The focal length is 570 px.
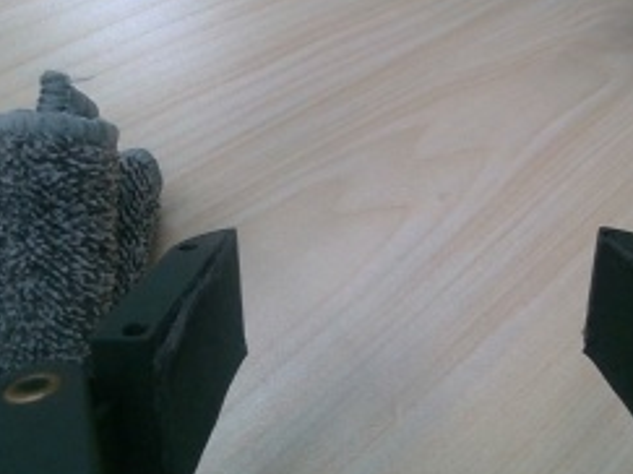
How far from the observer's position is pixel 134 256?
0.145m

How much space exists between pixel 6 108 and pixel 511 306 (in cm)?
17.9

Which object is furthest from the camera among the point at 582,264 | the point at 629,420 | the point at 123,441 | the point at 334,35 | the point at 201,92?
the point at 334,35

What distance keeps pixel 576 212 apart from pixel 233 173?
117 millimetres

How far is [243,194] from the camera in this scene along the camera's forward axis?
185 millimetres

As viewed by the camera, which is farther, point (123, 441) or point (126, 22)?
point (126, 22)

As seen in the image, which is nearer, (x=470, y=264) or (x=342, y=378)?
(x=342, y=378)

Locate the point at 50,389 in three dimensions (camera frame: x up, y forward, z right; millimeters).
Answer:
(-18, 70, -31)

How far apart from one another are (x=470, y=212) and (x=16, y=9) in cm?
18.8

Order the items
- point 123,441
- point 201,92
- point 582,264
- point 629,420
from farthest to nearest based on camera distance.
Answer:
point 201,92
point 582,264
point 629,420
point 123,441

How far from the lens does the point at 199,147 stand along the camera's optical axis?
194 millimetres

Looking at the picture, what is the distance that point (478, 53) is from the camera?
22.7 centimetres

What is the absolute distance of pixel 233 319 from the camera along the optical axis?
0.102 meters

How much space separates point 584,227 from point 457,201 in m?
0.044

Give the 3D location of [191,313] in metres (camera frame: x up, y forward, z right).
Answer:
(-0.011, 0.080, -0.017)

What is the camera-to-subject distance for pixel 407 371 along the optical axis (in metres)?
0.157

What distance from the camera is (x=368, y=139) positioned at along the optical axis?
0.654 feet

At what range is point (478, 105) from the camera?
211 millimetres

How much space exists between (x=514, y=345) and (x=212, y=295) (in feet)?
0.346

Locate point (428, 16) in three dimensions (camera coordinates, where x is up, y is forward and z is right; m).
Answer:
(0.094, 0.237, 0.048)

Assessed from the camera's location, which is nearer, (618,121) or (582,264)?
(582,264)

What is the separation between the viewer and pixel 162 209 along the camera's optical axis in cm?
18.1

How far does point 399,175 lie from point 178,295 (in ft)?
0.410
